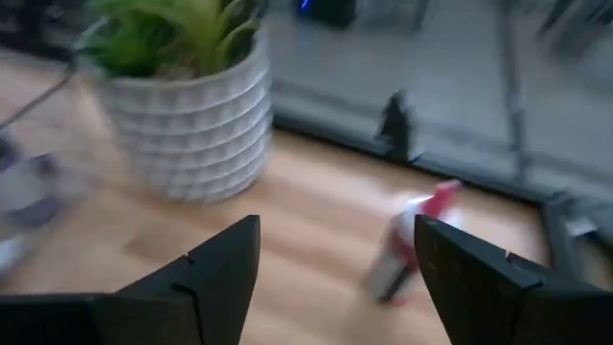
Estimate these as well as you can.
Q: Before grasping the bin at 187,114, what lateral and vertical alignment move is needed, in cm? Format: JSON Count right and down as positive.
A: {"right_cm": -9.2, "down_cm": -2.1}
Q: How far to go forward till I'm level with the bin at 187,114, in cm? Format: JSON
A: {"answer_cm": 10.6}
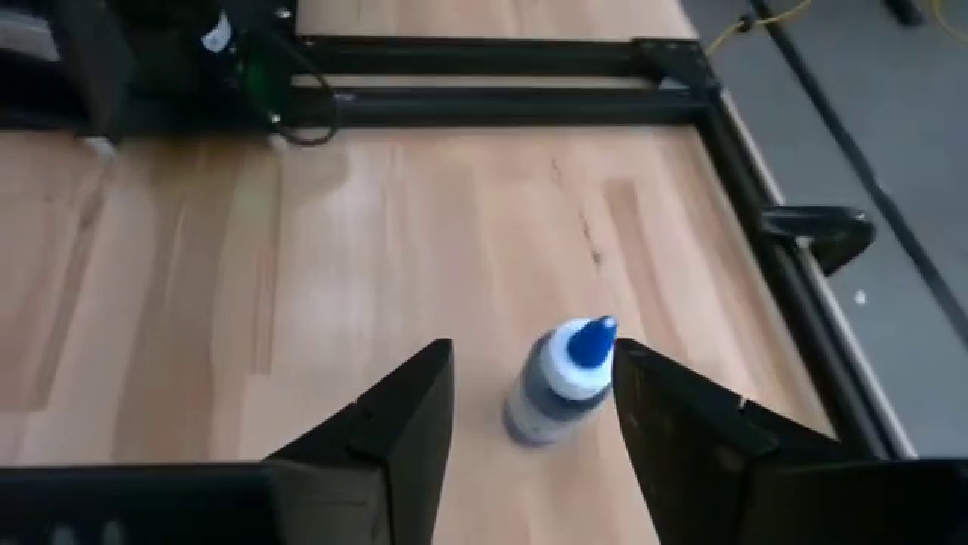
Q: How far to go forward till I'm level with the blue cap at 592,344, in cm? Format: JSON
A: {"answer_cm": 5.4}
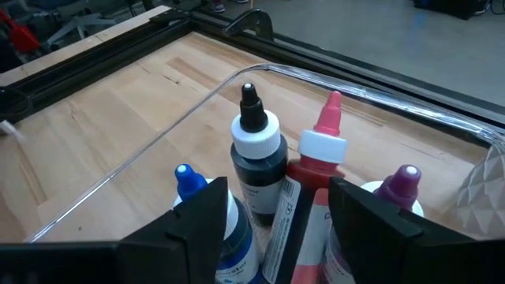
Q: How far to go forward till I'm level with the food coloring bottles, in cm? Format: JSON
A: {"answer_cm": 2.7}
